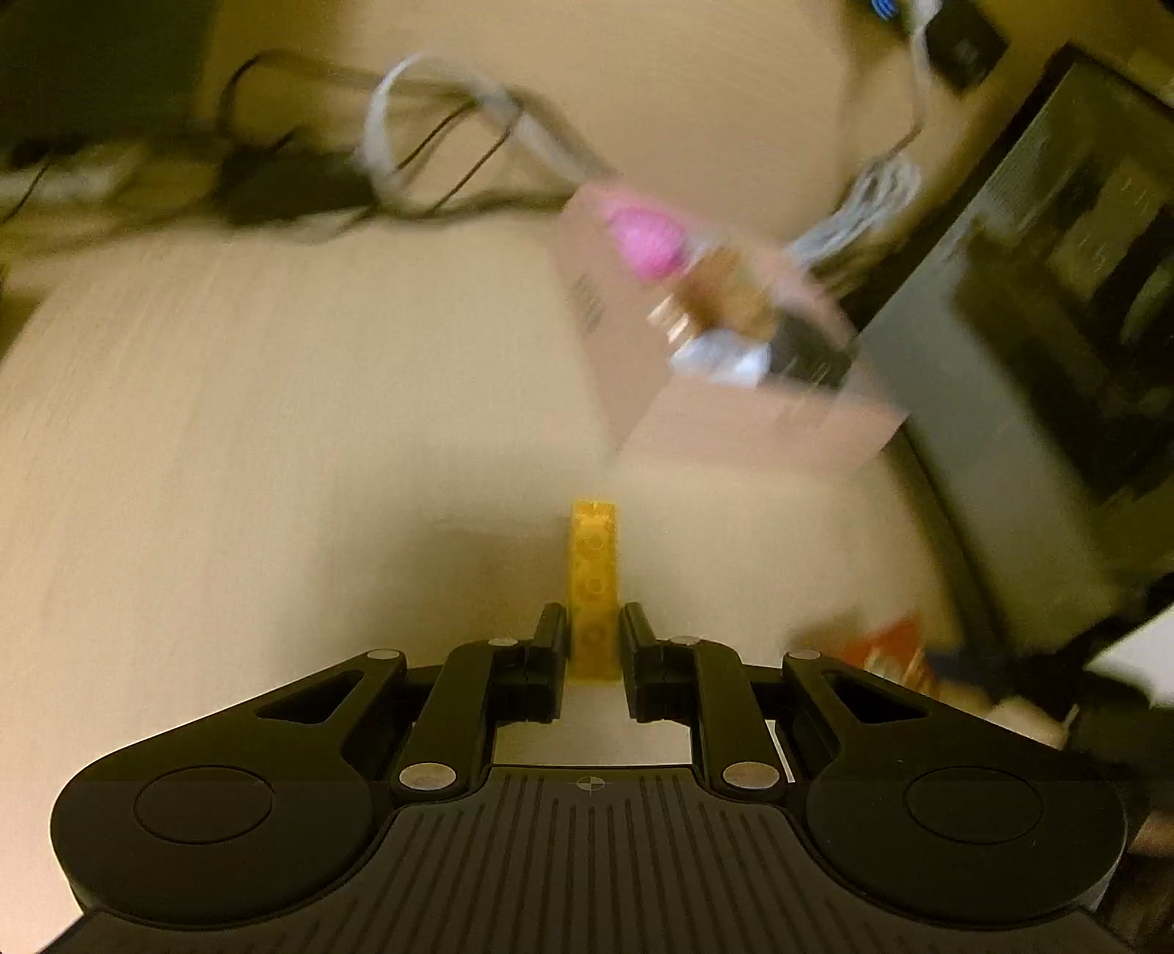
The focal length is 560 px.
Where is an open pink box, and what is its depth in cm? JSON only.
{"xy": [734, 412], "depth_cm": 27.4}
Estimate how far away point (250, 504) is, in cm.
18.5
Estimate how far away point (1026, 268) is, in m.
0.321
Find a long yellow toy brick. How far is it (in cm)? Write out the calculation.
Location: (595, 566)
Endpoints: (566, 591), (618, 590)
Size in the image = √((618 - 566)² + (591 - 590)²) = 52 px
Physical size ≈ 1.5 cm
Distance = focal length · physical size / size in the image = 560 · 1.5 / 52 = 16.2 cm
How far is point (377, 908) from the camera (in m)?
0.039
